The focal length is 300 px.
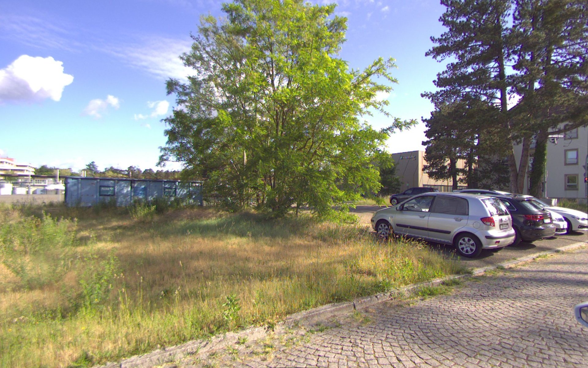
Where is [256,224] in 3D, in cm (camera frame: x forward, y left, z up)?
(1002, 133, -123)

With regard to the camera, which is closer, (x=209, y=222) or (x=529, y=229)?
(x=529, y=229)

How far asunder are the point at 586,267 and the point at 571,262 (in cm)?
56

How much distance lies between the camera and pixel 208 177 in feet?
51.9

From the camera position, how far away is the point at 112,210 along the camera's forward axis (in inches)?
549

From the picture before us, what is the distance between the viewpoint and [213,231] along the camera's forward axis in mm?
8934

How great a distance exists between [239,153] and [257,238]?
380 inches

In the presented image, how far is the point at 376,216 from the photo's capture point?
9.42 meters

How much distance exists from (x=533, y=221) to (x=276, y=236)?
7.20 metres

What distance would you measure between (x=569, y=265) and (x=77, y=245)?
11512 millimetres

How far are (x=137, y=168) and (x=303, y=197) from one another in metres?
12.4

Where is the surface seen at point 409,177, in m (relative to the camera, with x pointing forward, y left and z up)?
(64.80, -24.39, 1.77)

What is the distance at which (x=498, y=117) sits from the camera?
20.4 m

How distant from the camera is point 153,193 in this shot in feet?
53.9

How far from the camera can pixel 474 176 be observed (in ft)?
149

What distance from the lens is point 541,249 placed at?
848cm

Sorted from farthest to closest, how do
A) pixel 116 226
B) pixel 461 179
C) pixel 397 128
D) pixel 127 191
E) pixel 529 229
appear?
pixel 461 179
pixel 127 191
pixel 397 128
pixel 116 226
pixel 529 229

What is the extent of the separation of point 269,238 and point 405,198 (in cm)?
409

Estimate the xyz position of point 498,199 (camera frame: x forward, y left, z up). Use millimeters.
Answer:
(7892, -5300, -333)

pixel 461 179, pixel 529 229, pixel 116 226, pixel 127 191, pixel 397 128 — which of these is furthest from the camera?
pixel 461 179

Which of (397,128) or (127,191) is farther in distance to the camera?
(127,191)

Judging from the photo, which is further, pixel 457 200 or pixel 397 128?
pixel 397 128

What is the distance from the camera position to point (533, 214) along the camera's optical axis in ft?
28.3
